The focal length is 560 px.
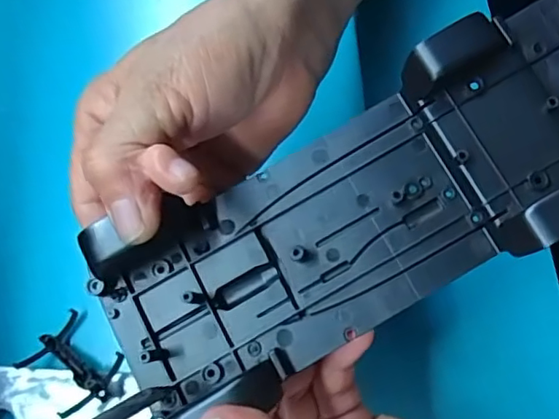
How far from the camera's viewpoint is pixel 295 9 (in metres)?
0.215

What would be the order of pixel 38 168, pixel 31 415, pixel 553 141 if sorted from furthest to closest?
pixel 38 168 > pixel 31 415 > pixel 553 141

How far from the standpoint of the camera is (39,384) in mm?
298

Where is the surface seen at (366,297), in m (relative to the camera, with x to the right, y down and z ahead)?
(0.031, 0.030, 0.192)

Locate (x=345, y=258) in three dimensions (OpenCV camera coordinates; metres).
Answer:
(0.023, 0.017, 0.196)

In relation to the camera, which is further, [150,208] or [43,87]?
[43,87]

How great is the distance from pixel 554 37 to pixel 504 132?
0.126ft

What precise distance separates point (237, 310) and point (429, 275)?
68 mm

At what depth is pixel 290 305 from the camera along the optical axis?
0.196 meters

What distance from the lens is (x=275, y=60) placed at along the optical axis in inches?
8.22

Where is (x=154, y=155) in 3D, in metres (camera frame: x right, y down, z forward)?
(-0.038, -0.017, 0.181)

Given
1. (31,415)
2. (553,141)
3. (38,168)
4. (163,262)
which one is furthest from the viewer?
(38,168)

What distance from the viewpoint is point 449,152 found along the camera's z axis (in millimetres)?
191

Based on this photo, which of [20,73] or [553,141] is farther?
[20,73]

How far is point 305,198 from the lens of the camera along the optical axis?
20.2 cm

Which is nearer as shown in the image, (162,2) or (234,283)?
(234,283)

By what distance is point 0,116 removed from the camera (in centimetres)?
60.3

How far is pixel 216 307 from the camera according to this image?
20.2 centimetres

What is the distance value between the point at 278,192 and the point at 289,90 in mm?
44

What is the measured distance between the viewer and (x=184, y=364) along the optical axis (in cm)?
20.0

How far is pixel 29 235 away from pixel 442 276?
0.571m

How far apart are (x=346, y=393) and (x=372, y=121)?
0.332ft

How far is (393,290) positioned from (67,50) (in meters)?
0.503
